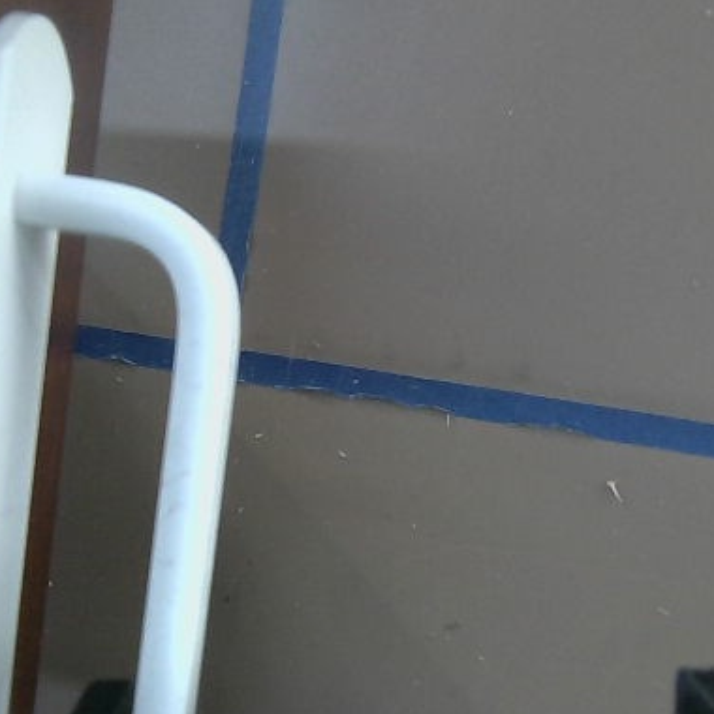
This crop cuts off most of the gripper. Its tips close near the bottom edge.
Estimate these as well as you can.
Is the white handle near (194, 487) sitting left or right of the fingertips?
Going by the photo, left.
